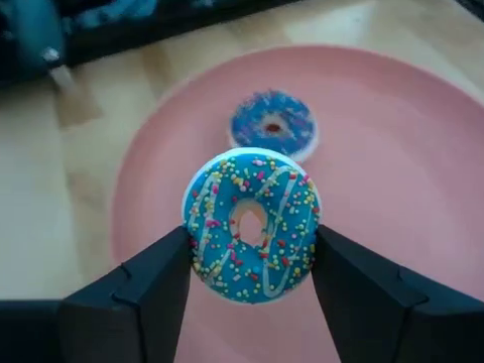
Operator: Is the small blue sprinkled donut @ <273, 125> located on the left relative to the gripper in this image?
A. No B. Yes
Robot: A.
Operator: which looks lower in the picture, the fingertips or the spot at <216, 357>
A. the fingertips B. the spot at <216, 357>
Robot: B.
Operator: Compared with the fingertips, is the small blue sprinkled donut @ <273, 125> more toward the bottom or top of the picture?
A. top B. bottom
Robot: A.
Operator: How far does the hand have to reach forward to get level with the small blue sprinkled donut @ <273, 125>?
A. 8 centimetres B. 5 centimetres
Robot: A.
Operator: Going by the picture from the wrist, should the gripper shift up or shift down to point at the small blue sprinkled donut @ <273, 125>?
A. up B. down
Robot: A.
